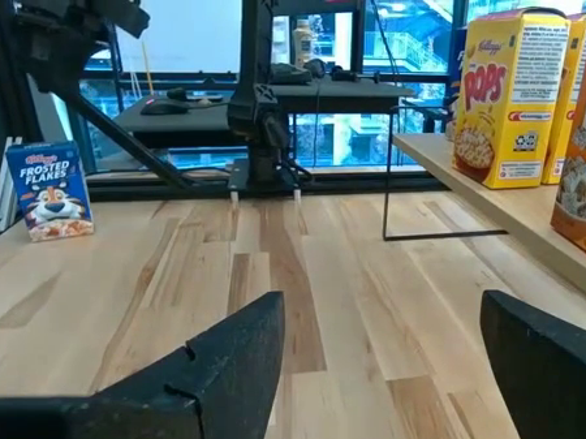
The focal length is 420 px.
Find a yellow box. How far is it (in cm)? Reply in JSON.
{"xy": [517, 39], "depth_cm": 28.2}
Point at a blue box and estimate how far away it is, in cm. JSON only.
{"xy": [46, 163], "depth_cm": 52.9}
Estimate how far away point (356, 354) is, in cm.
36.8
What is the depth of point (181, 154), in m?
1.07
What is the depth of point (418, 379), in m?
0.34
